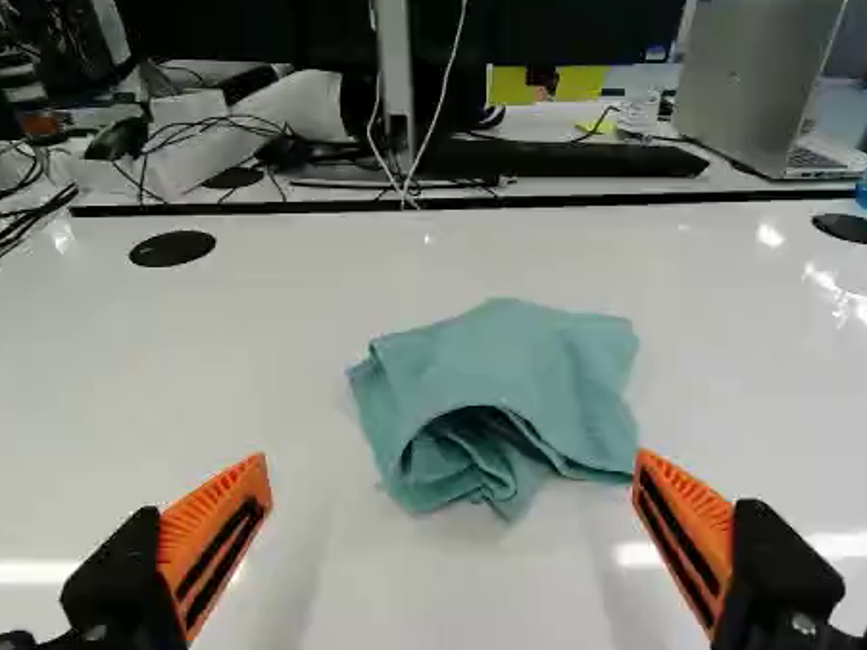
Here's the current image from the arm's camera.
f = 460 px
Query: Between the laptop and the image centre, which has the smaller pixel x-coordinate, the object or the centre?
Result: the centre
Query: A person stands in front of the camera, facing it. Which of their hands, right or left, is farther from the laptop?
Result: right
